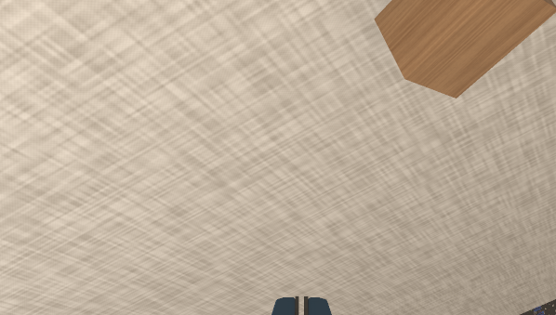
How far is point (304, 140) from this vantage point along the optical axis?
278 mm

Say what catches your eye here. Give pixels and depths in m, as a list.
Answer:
- block (462, 16): 0.199 m

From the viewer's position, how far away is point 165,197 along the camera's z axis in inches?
11.16

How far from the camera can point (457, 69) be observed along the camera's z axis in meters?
0.22

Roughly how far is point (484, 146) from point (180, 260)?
16.5 cm

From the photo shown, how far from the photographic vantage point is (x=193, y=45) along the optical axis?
21.5 cm

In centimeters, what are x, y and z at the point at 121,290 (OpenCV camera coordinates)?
(-8.3, 7.0, 34.4)

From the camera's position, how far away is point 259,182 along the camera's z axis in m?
0.29

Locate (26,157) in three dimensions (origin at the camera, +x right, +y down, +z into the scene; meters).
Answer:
(-0.091, 0.000, 0.237)

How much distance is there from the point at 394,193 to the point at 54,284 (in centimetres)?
17.7

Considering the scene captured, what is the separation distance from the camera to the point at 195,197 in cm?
29.0

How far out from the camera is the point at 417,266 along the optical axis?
0.43 metres

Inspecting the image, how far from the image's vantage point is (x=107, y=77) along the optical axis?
216 mm

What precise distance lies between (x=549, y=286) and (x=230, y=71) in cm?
44.5
